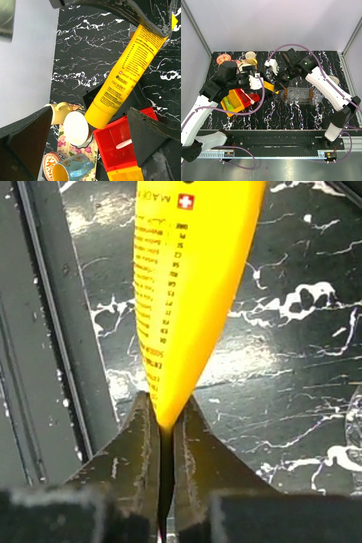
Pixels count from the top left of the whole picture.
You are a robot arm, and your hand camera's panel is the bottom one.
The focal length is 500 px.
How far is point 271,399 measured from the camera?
0.405 m

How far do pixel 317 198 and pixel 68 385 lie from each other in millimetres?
266

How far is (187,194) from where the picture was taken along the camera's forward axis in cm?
10.4

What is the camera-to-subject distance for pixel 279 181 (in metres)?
0.378

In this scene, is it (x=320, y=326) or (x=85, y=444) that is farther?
(x=85, y=444)

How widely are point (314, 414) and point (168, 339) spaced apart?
312 mm

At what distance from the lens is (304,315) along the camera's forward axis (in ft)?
1.275

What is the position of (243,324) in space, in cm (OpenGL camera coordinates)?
(5.0, 3.1, -40.2)

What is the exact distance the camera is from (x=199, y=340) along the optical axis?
4.41 inches

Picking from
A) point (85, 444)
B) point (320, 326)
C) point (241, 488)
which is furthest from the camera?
point (85, 444)

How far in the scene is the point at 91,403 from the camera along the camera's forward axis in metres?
0.450

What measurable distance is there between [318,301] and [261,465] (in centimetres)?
14.2

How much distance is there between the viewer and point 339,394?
391mm

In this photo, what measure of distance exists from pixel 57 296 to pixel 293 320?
20.8 cm

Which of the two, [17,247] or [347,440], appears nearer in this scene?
[347,440]

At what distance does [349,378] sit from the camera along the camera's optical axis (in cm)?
38.7

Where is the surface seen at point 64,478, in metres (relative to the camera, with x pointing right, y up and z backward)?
(-0.108, -0.108, -0.464)

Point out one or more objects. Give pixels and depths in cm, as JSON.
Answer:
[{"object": "toothpaste", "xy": [202, 220], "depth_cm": 10.4}]
